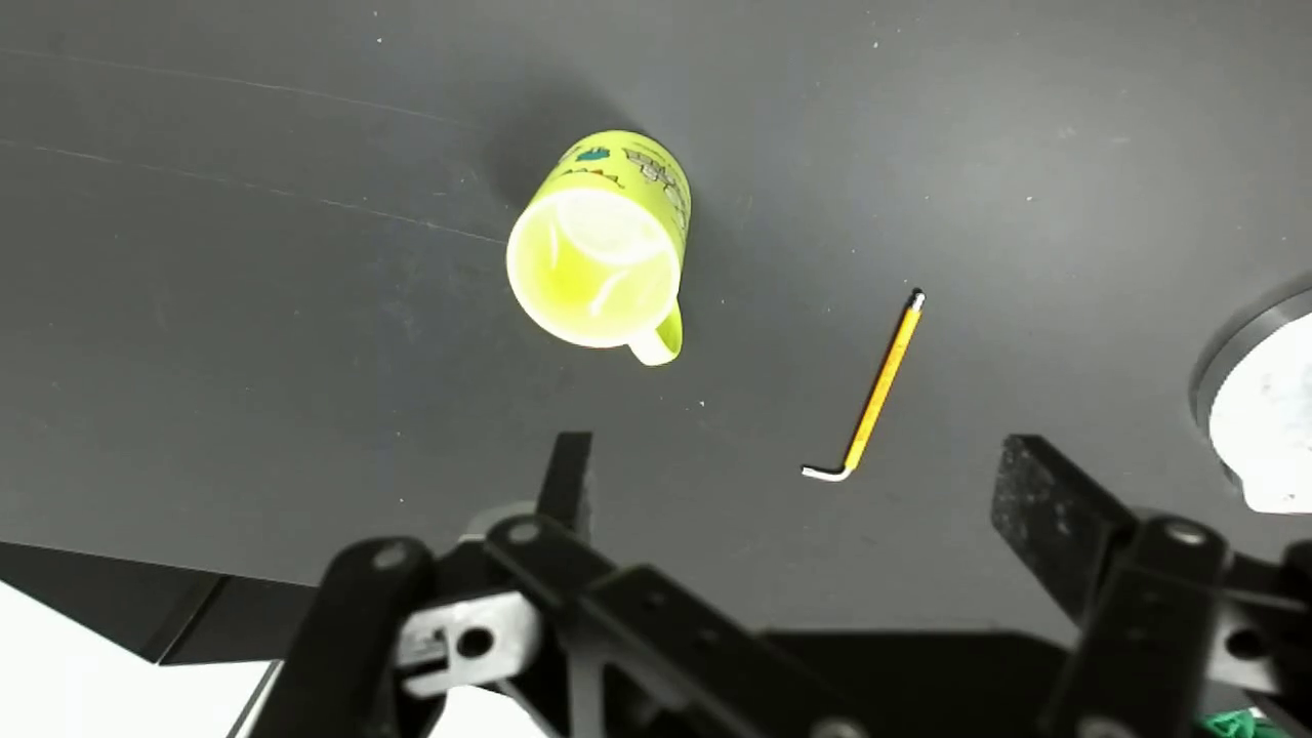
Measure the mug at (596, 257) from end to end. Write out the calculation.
Real size ≈ 12.2 cm
Edges: (591, 347), (605, 131)
Size in the image = √((605 - 591)² + (347 - 131)²) = 216 px
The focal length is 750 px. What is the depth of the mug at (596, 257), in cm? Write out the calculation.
Distance = focal length × real size / size in the image = 750 × 12.2 / 216 = 42.4 cm
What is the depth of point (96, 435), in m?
0.610
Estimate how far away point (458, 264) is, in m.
0.485
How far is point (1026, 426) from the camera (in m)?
0.511
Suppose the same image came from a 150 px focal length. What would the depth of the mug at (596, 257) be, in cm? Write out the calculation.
Distance = focal length × real size / size in the image = 150 × 12.2 / 216 = 8.5 cm
